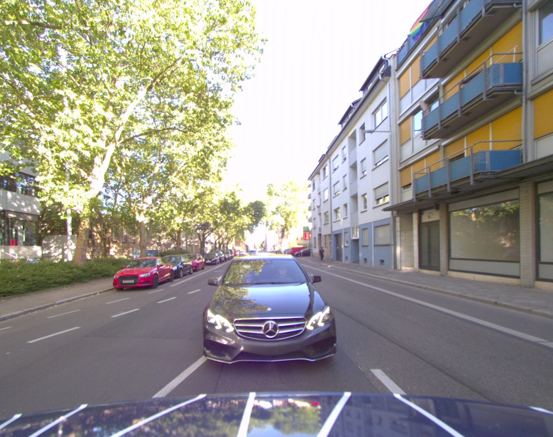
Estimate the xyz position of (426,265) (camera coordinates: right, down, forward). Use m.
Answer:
(7.63, 2.49, 14.97)

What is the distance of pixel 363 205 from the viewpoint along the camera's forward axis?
2408 cm

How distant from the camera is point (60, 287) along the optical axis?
1135 centimetres

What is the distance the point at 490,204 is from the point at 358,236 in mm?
14075

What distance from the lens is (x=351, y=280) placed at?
574 inches

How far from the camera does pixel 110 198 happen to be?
123ft

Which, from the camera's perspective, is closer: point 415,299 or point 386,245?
point 415,299

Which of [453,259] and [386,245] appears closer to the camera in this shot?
[453,259]

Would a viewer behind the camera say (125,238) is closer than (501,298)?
No

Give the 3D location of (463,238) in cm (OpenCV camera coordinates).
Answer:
(843, 99, 1356)

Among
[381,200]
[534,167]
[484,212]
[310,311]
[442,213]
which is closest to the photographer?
[310,311]

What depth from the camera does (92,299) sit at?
10.2 m

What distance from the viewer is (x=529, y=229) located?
9.66 metres

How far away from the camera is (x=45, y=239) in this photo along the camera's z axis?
32893 millimetres

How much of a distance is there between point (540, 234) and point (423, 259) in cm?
621

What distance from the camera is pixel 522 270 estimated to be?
9.77m

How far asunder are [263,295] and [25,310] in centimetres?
845

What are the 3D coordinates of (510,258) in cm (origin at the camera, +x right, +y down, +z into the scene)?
(1054, 190, 1360)

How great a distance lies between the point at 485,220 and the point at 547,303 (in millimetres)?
6601

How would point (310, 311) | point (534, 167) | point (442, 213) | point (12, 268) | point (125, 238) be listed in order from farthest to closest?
point (125, 238) → point (442, 213) → point (12, 268) → point (534, 167) → point (310, 311)

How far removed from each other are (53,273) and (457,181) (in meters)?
17.0

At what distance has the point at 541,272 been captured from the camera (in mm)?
9295

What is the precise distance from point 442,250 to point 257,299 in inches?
493
